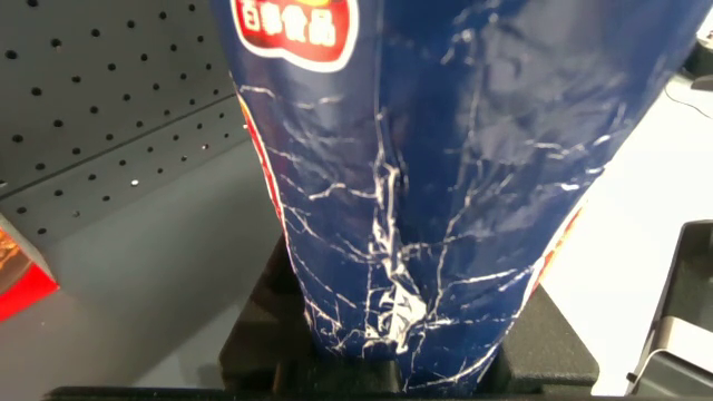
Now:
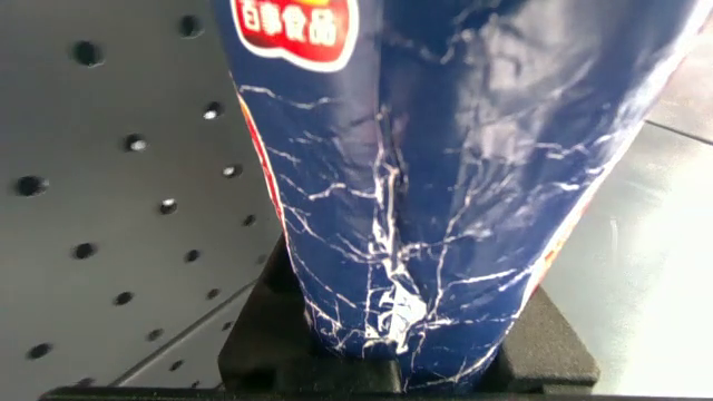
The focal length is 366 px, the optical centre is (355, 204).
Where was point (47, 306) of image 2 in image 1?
[158, 73]
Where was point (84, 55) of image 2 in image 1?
out of view
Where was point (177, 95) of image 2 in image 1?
out of view
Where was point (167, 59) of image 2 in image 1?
out of view
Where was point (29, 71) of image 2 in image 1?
out of view
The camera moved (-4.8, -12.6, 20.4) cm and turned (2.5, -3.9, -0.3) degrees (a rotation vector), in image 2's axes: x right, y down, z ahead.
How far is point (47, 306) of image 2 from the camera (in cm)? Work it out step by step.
Match in image 1: (158, 73)
Lens distortion: small
With the camera's turn undone = (158, 73) rotated by (-2.5, 3.9, 0.3) degrees = (192, 94)
Disparity in y = 94 - 306 = -212 px
Pixels from centre = 94 - 204 = -110 px
Depth = (focal length * move down - pixels from centre * move ahead) / disparity = (366 * (-12.6) - (-110) * 20.4) / (-212) = (-4611.6 - (-2244)) / (-212) = -2367.6 / (-212) = 11.2 cm
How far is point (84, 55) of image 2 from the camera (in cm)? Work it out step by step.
Match in image 1: out of view, so can't triangulate
Depth: about 8.5 cm
